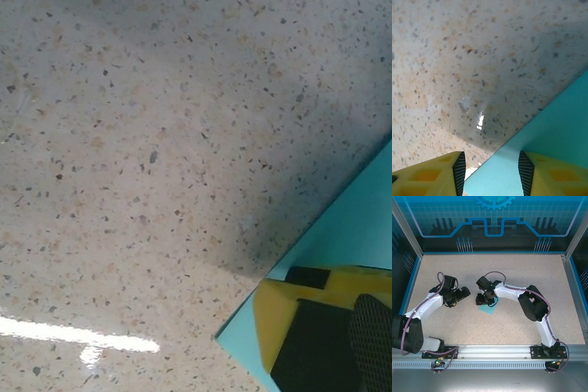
Q: Question for the scene: gripper goes 3 inches ahead in its facing direction — is the paper at column 386, row 211 still beyond it? Write 1 for yes and 0 for no.
A: 1
Q: How far do I need to slide sideways to line up with the paper at column 386, row 211? In inches, please.
A: 5.5 inches to the right
